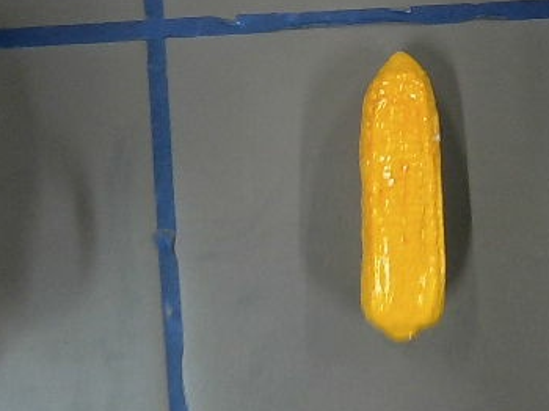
Depth of the point at (502,305) from the viewer?
A. 22.7 centimetres
B. 37.8 centimetres
B
Depth of the point at (107,187) from the viewer?
A. 21.0 centimetres
B. 38.0 centimetres
B
Depth of the point at (237,305) from the viewer?
A. 69.3 centimetres
B. 21.4 centimetres
C. 38.5 centimetres
D. 11.9 centimetres
C
Depth of the point at (399,80) from the viewer?
A. 67.9 centimetres
B. 16.8 centimetres
C. 33.7 centimetres
D. 136.8 centimetres
C
Depth of the point at (433,156) from the viewer?
A. 7.5 centimetres
B. 72.0 centimetres
C. 15.9 centimetres
D. 33.9 centimetres
D
Depth of the point at (537,58) from the viewer?
A. 21.5 centimetres
B. 36.0 centimetres
B
